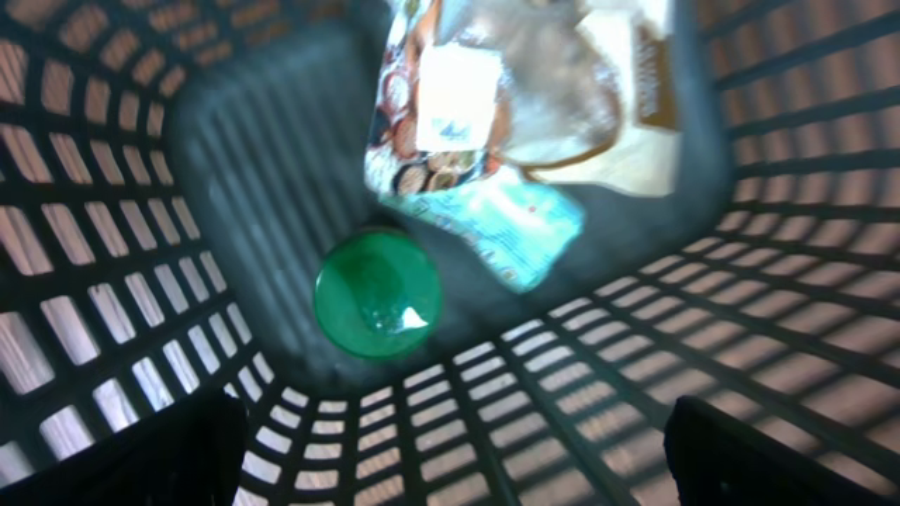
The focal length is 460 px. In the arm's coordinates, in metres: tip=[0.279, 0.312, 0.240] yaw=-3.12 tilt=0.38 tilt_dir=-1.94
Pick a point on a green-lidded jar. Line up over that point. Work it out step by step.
Green-lidded jar: pixel (380, 301)
Spot straight below the gripper: (407, 292)
Error right in the image ≈ -0.014 m
Error up in the image ≈ -0.005 m
Image right, in the arm's axes = (cos(yaw), sin(yaw)) = (cos(-3.12), sin(-3.12)) = (-1.000, -0.022)
Image up, in the arm's axes = (-sin(yaw), cos(yaw)) = (0.022, -1.000)
Move = error right · image right + error up · image up = -0.014 · (-1.000, -0.022) + (-0.005) · (0.022, -1.000) = (0.014, 0.005) m
New position = tip + move = (0.279, 0.312) + (0.014, 0.005) = (0.293, 0.317) m
Distance to move = √(0.014² + 0.005²) = 0.015 m
Lined up before the move (within 0.02 m)? 0.015 < 0.02, so yes
